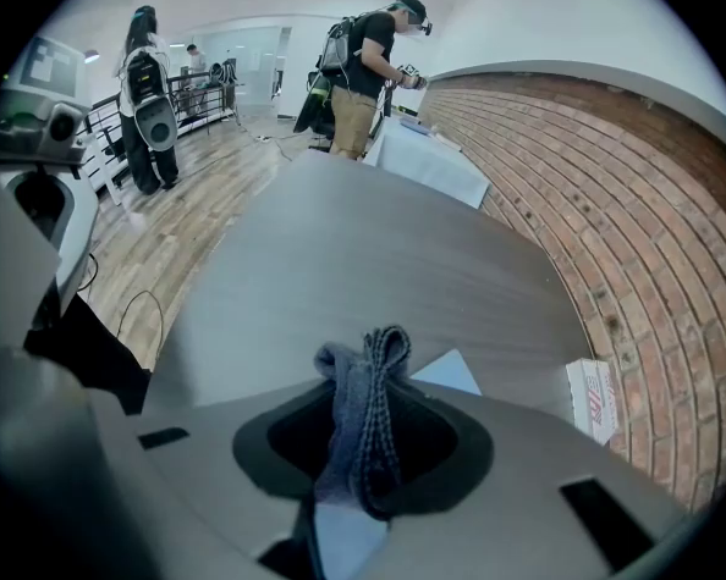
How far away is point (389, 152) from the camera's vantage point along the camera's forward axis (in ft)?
2.405

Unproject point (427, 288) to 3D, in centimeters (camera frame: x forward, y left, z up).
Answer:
(21.2, -7.6, 0.1)

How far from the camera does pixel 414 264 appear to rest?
229 millimetres

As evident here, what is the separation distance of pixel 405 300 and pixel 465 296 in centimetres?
9.5

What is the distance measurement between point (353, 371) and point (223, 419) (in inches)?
4.12

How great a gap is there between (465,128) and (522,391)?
5.633 feet

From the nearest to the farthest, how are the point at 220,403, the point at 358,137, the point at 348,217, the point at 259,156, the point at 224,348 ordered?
1. the point at 220,403
2. the point at 224,348
3. the point at 348,217
4. the point at 358,137
5. the point at 259,156

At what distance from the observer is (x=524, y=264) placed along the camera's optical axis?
13.83 inches

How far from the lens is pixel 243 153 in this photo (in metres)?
1.712

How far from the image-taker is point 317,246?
201 millimetres

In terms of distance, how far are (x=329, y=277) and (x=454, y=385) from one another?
0.159 metres

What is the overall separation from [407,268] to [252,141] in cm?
318.8

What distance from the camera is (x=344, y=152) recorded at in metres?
0.939

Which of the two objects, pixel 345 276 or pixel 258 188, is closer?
pixel 345 276

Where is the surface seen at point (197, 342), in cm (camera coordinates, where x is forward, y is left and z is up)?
(11.6, 13.2, -4.2)

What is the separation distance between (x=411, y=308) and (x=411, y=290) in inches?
0.95

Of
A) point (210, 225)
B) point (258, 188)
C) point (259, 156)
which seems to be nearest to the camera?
point (210, 225)

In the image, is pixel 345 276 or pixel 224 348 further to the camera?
pixel 345 276

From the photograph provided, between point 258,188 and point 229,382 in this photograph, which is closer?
point 229,382

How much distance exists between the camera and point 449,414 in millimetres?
62

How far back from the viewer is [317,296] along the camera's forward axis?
16.9cm

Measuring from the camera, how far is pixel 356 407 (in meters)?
0.084

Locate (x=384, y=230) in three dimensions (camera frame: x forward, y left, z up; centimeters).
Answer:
(25.0, -3.0, 8.4)
